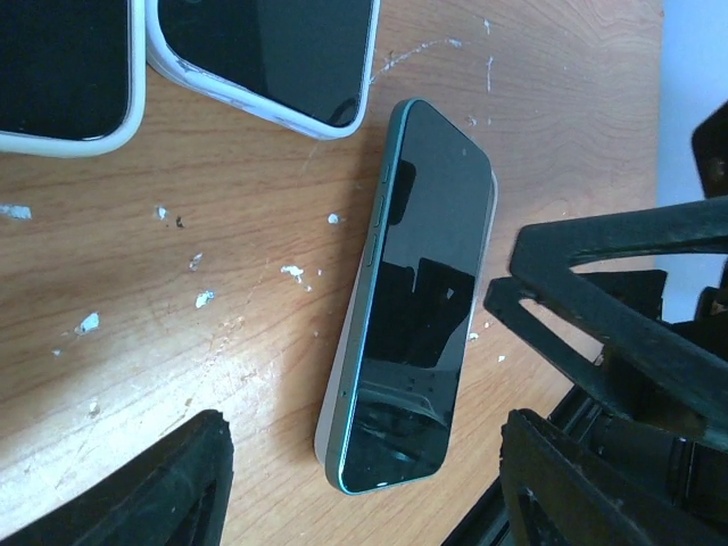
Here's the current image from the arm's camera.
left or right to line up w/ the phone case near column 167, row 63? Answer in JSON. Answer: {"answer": "left"}
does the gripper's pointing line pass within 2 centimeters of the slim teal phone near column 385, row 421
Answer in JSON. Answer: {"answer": false}
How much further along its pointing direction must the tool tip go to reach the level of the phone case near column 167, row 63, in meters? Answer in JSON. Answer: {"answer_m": 0.046}
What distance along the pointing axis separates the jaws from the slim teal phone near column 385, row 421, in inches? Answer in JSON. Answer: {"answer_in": 2.2}
